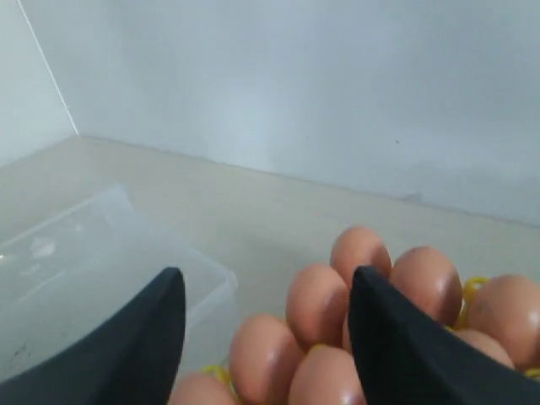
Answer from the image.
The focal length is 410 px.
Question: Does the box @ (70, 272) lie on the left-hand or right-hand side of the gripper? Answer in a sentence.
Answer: Relative to the end effector, the box @ (70, 272) falls on the left.

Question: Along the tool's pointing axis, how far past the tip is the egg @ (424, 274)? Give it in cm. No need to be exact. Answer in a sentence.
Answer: Only counting the approach direction, the egg @ (424, 274) is forward of the fingertip plane by 11 centimeters.

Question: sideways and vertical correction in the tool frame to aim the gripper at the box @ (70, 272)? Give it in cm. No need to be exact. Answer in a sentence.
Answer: To line the gripper up with the box @ (70, 272) in its own frame, it should move 21 centimeters left and 17 centimeters down.

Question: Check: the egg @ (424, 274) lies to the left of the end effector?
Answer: No.

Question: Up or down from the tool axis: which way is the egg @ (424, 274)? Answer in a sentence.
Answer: In the gripper's frame, pointing straight at the egg @ (424, 274) requires the gripper to move down.

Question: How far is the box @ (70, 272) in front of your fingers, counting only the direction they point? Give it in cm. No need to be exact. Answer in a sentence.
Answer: Measured along the approach axis, the fingertips are short of the box @ (70, 272) by 29 centimeters.

